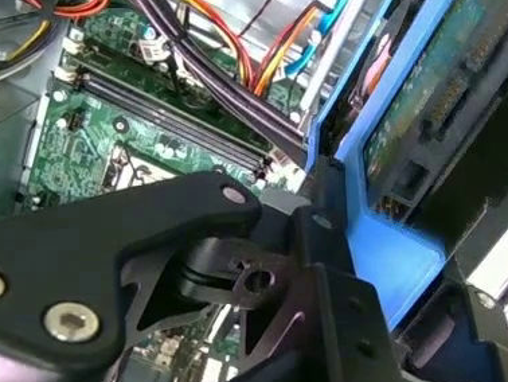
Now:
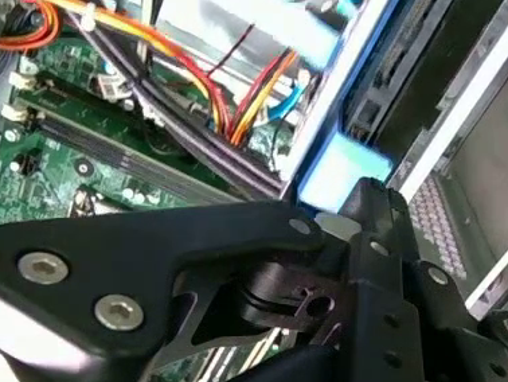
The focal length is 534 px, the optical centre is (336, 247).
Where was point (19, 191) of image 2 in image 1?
[63, 147]
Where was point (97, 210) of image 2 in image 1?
[131, 163]
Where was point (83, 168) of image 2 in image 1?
[121, 126]
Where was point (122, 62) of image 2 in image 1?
[165, 22]
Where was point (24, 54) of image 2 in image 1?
[75, 22]
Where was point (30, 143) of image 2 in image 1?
[75, 103]
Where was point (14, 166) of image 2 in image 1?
[61, 122]
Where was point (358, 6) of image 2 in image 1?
out of view
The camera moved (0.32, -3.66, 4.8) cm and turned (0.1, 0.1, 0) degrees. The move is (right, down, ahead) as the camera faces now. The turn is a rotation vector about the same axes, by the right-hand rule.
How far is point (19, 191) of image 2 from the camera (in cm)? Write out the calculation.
Same point in image 1: (63, 147)
Lens distortion: small
With the camera's turn undone = (63, 147) rotated by (-0.1, -0.1, 0) degrees = (62, 148)
Disparity in x = 62 - 19 = 43 px
Pixels from centre = 62 - 336 = -274 px
Depth = (focal length * move right - pixels from centre * move ahead) / disparity = (534 * 0.32 - (-274) * 4.8) / 43 = (170.88 - (-1315.2)) / 43 = 1486.08 / 43 = 34.6 cm
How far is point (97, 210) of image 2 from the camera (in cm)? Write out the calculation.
Same point in image 1: (131, 163)
Lens distortion: small
With the camera's turn undone = (131, 163) rotated by (-0.1, -0.1, 0) degrees = (130, 164)
Disparity in y = 164 - 210 = -46 px
Pixels from centre = 164 - 247 = -83 px
Depth = (focal length * move down - pixels from centre * move ahead) / disparity = (534 * (-3.66) - (-83) * 4.8) / (-46) = (-1954.44 - (-398.4)) / (-46) = -1556.04 / (-46) = 33.8 cm
